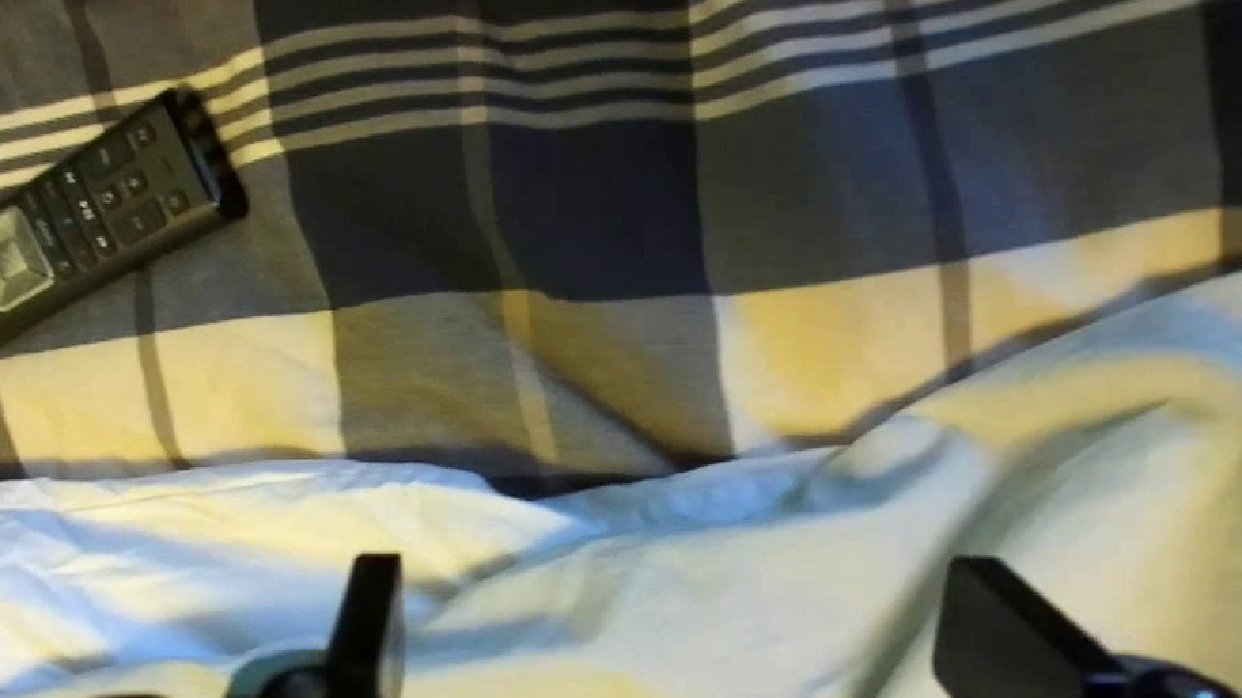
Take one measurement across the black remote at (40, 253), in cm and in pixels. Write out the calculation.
Real span ≈ 4.7 cm
Edges: (8, 196), (68, 304)
Span in the image = √((68 − 8)² + (304 − 196)²) = 124 px
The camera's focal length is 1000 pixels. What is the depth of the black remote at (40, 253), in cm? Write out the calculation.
Depth = focal length × real span ÷ span in the image = 1000 × 4.7 ÷ 124 = 37.9 cm
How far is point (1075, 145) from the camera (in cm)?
30.4
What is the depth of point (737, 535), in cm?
31.7
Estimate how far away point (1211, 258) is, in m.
0.30
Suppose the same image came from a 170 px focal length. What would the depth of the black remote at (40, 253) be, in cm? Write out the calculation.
Depth = focal length × real span ÷ span in the image = 170 × 4.7 ÷ 124 = 6.4 cm
